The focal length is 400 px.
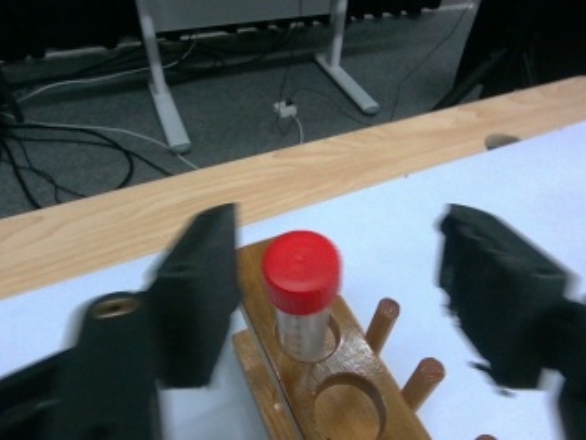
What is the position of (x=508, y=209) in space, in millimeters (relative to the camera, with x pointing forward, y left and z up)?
(314, -173, 8)

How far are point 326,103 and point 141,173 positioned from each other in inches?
29.93

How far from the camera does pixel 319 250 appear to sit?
4.06 inches

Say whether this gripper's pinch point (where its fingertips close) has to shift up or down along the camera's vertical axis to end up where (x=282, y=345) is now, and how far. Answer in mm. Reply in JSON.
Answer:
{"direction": "down", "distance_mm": 34}

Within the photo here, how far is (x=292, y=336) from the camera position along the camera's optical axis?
0.116m

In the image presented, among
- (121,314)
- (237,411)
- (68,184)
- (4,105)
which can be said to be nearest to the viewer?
(121,314)

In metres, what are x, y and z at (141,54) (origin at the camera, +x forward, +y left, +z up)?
(1.815, 0.684, 0.752)

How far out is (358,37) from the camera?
207.1 cm

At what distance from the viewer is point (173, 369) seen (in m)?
0.074

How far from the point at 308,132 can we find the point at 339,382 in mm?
1366

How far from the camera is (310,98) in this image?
1.616 meters

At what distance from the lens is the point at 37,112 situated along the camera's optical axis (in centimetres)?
148.6

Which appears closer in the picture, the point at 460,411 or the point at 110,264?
the point at 460,411

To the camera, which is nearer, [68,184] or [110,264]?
[110,264]

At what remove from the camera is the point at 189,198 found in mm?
335

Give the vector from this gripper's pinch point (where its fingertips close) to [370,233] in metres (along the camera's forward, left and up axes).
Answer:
(0.177, -0.044, -0.002)

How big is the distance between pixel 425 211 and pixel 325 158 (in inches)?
4.57

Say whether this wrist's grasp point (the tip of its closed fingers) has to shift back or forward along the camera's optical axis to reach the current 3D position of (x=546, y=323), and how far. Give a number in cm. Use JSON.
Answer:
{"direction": "back", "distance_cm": 4.2}

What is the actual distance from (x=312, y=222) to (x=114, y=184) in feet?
3.608

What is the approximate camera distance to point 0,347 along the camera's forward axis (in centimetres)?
22.4

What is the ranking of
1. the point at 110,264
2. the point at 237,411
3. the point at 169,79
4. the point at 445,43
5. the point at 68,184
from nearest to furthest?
the point at 237,411, the point at 110,264, the point at 68,184, the point at 169,79, the point at 445,43

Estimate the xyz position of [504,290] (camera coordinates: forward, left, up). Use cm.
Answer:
(7.4, -4.0, -1.3)

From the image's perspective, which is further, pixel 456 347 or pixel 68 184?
pixel 68 184

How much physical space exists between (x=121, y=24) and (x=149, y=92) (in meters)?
0.441

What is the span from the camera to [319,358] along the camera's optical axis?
13.3 centimetres

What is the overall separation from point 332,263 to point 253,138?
1354mm

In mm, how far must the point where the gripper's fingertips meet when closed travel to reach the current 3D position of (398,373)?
138
